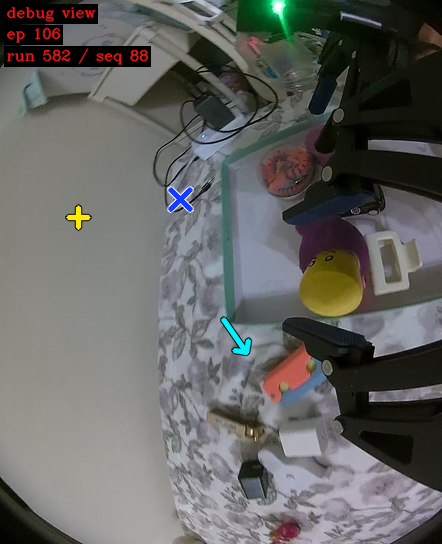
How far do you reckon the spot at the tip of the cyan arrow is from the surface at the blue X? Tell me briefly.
roughly 30.1cm

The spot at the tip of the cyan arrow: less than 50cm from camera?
Yes

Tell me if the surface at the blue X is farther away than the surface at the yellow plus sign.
Yes

